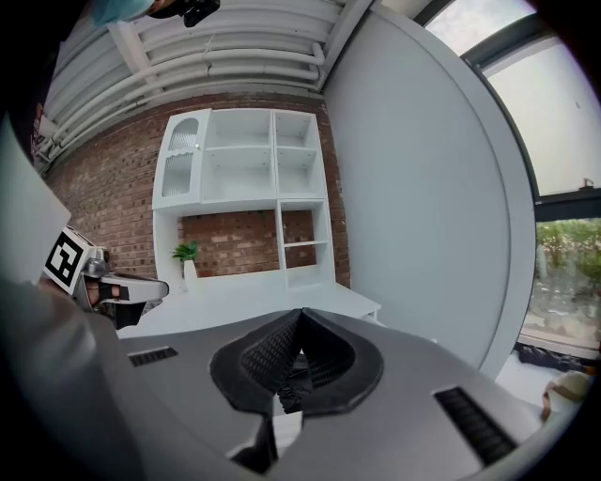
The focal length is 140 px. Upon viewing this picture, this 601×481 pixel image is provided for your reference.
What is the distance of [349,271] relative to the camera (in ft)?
3.952

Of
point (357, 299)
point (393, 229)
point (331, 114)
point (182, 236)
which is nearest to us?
point (357, 299)

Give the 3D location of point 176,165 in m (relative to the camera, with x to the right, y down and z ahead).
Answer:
(-0.712, -0.416, 0.598)

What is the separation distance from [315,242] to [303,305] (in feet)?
1.160

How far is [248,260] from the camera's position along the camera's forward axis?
3.267ft

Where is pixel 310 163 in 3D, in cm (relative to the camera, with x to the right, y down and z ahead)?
(6.6, -53.9, 95.1)

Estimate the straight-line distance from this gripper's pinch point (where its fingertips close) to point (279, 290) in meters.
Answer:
0.699

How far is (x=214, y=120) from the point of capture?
2.351 feet

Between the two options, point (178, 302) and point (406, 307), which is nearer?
point (178, 302)

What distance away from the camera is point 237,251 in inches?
38.50

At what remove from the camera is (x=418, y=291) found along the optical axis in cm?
58.5

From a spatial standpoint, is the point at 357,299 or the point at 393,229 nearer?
the point at 357,299

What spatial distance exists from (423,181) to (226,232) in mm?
1217

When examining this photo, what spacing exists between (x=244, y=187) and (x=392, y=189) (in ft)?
3.123

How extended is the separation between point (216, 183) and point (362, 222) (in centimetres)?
109.2

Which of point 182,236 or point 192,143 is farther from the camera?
point 182,236

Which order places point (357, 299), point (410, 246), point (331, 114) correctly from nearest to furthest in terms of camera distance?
point (357, 299)
point (410, 246)
point (331, 114)

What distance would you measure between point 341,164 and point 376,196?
51.5 cm

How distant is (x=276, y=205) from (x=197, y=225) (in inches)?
25.30

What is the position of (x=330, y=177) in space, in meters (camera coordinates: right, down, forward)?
(0.254, -0.544, 1.180)

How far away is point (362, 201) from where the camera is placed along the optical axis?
97.0 centimetres

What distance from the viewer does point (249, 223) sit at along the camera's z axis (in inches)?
39.40

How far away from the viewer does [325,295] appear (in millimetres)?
656

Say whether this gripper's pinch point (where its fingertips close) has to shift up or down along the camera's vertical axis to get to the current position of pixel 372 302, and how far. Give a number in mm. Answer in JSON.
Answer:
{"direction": "down", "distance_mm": 207}

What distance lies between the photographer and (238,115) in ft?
2.406

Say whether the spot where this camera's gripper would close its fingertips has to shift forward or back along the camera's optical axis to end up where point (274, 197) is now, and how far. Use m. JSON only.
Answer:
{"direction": "forward", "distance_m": 0.644}

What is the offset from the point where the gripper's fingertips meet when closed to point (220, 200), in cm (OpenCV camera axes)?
(-42.0, -25.5, 57.1)
